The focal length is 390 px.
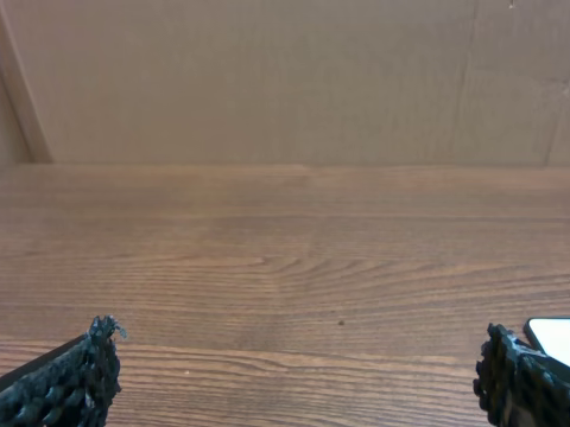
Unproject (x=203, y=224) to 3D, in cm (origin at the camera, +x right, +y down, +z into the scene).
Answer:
(-9.9, 1.4, 48.0)

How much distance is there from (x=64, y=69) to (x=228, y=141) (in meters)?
0.272

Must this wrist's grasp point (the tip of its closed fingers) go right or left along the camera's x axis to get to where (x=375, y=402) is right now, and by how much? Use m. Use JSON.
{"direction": "right", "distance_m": 0.059}

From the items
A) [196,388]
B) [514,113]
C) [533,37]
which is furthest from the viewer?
[514,113]

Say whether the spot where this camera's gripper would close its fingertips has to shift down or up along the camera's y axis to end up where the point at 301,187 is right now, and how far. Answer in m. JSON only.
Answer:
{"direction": "up", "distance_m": 0.070}

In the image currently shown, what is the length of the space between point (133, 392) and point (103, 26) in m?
0.518

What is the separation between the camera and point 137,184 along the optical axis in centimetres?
59.4

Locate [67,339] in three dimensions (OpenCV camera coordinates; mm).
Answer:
(-182, 106, 330)

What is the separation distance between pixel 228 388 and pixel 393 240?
24.0cm

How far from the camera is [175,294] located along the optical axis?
0.371m

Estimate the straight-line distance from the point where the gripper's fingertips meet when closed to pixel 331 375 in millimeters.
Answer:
208

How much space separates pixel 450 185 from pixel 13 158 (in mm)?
726

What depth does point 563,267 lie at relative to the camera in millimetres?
367

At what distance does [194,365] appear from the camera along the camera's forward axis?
0.981ft

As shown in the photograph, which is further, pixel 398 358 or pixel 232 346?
pixel 232 346

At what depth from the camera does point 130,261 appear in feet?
1.386

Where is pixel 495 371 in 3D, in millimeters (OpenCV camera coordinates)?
(50, 37, 88)

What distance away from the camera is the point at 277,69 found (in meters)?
0.565

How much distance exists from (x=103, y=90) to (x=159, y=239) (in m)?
0.307

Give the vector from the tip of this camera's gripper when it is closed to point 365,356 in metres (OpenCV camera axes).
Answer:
(0.058, 0.077, 0.199)

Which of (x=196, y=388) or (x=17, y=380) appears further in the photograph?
(x=196, y=388)

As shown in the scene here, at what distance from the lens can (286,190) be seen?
549 millimetres

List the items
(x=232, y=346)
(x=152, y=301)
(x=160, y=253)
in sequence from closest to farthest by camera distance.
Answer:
(x=232, y=346), (x=152, y=301), (x=160, y=253)

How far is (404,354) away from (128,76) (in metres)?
0.553

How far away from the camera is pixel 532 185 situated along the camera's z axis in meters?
0.519

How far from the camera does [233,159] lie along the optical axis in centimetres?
64.2
